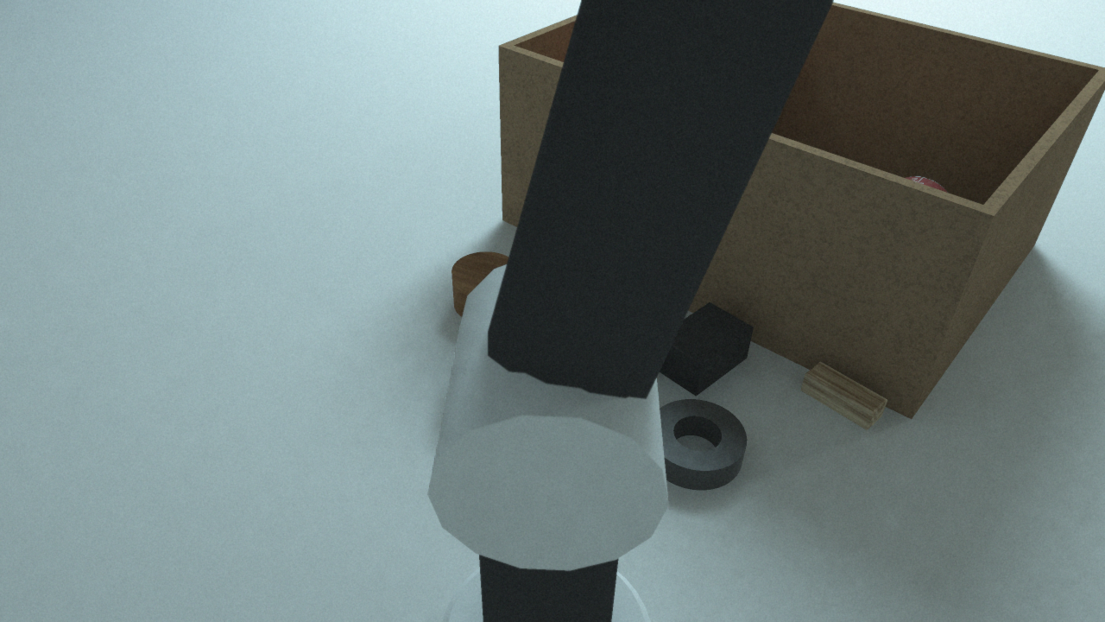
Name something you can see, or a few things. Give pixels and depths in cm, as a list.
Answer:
- block [843, 395]: 58.5 cm
- box [706, 348]: 60.1 cm

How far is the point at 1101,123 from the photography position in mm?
984

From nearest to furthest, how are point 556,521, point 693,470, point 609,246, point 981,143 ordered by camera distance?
point 609,246 → point 556,521 → point 693,470 → point 981,143

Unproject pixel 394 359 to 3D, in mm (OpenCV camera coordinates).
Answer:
(-121, 37, 634)

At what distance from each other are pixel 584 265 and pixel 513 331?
43 millimetres

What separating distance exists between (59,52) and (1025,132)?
1.149 meters

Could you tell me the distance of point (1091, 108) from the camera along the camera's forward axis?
2.165ft

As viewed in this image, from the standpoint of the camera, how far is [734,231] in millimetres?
618

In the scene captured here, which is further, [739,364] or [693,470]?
[739,364]

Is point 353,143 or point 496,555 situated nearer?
point 496,555

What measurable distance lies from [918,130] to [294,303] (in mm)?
593

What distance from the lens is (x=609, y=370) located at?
26.8 centimetres

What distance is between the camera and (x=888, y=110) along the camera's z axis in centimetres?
79.6

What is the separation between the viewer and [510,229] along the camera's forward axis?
78.1cm

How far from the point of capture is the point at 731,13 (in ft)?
0.641

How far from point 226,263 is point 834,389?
1.693 ft

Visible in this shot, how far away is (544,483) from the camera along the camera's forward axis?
282 millimetres

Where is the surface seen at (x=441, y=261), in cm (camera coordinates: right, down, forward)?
(-9.9, -4.4, 73.8)
